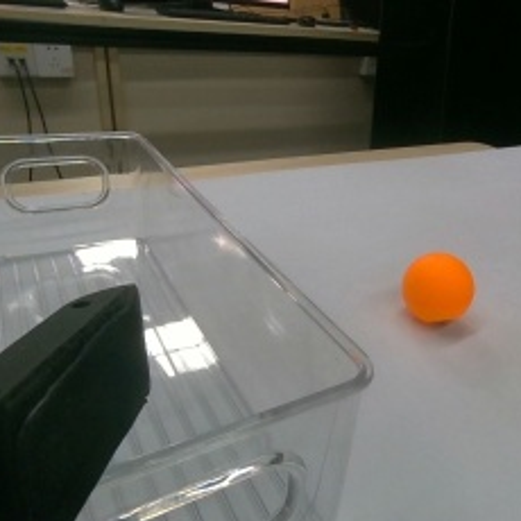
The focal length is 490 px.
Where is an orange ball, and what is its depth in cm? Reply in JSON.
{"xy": [438, 277], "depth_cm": 26.3}
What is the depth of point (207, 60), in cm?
148.6
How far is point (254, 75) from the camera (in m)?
1.59
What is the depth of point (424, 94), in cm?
144.2
